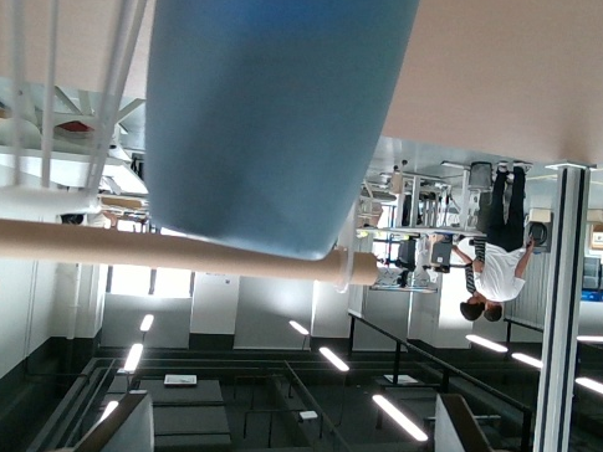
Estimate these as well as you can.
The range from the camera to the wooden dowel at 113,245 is 17.3 centimetres.
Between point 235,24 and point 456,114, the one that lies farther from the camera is point 456,114.
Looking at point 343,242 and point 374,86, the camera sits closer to point 374,86.
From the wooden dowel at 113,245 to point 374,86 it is 10.5 centimetres.
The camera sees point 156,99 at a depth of 15.0 centimetres.
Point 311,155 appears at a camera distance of 14.4 centimetres.
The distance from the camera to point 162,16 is 14.5 centimetres.
